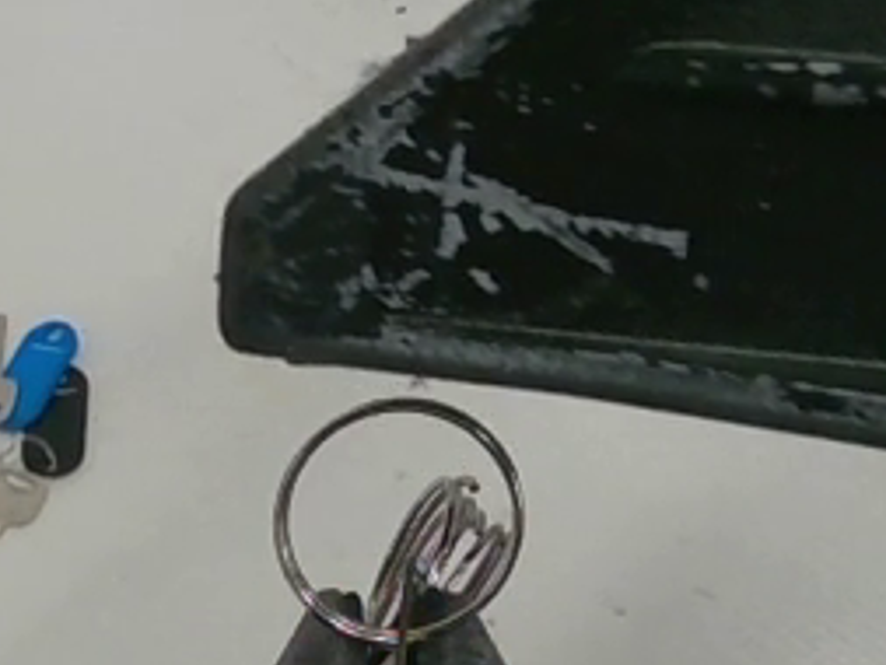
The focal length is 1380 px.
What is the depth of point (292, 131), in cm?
56.9
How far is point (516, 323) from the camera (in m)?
0.103
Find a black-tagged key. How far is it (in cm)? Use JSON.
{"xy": [50, 449], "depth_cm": 47.1}
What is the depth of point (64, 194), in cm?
54.4
